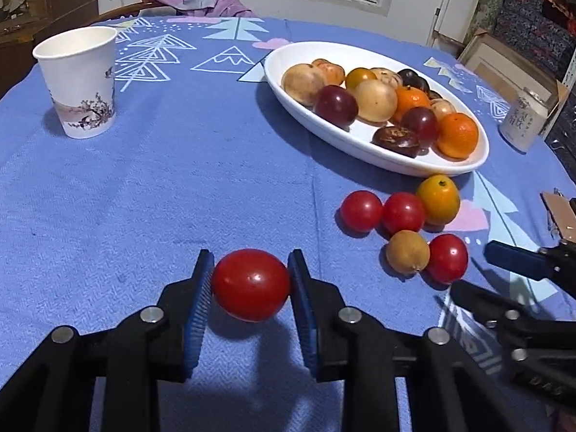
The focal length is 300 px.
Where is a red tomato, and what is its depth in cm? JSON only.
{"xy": [250, 283], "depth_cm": 9.9}
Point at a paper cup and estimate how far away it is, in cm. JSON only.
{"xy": [80, 87], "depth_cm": 19.3}
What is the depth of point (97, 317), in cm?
12.8
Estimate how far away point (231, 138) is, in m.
0.242
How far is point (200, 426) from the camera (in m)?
0.099
